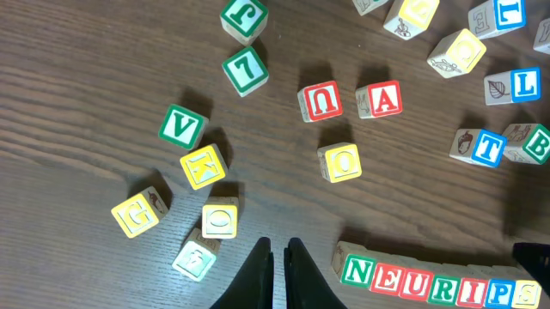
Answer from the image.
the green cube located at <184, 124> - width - 3.3cm
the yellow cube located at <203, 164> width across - 3.3cm
